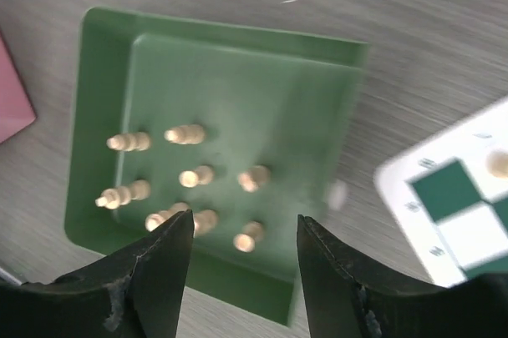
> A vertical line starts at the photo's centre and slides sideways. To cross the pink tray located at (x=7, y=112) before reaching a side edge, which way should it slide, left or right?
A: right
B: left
B: left
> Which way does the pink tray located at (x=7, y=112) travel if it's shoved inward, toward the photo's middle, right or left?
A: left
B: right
B: right
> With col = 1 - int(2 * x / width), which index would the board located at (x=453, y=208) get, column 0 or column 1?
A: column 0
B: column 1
A: column 0
